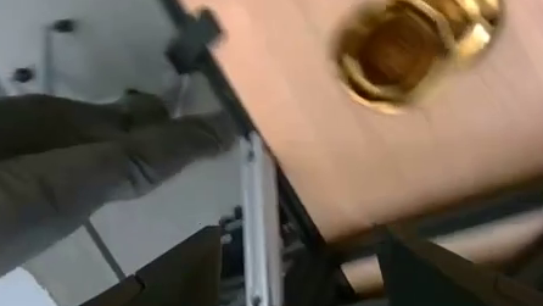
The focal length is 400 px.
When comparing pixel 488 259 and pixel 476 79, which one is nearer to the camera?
pixel 476 79

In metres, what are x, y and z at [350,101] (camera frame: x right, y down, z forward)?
(0.057, -0.037, 0.291)

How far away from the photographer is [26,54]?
1.622 m

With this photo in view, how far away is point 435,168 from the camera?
0.923 feet

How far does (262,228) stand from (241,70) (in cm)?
12.7

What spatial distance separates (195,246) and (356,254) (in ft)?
0.829

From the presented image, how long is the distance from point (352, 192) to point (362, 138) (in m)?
0.047

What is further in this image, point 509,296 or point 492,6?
point 492,6

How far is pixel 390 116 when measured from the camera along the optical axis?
282 millimetres

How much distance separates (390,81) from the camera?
0.266 meters

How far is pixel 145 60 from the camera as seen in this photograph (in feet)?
4.461

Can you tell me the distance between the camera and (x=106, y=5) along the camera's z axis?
1351 millimetres

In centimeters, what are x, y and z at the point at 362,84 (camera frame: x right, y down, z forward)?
(6.2, -4.6, 27.5)

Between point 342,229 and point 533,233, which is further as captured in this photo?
point 342,229

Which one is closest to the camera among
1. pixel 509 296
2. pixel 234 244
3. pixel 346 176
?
pixel 509 296

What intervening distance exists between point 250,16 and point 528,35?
18.1cm

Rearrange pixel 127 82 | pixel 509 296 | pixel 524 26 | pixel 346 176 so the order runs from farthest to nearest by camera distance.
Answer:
pixel 127 82 → pixel 346 176 → pixel 524 26 → pixel 509 296

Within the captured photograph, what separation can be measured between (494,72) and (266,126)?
0.167 meters

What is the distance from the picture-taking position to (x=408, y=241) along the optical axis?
0.298 feet

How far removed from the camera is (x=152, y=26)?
1.298 metres

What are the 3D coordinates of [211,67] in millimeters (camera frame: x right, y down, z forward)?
(-51, -71, 334)

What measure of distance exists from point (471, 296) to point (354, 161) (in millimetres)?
243

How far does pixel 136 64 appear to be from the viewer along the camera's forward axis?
1383 millimetres
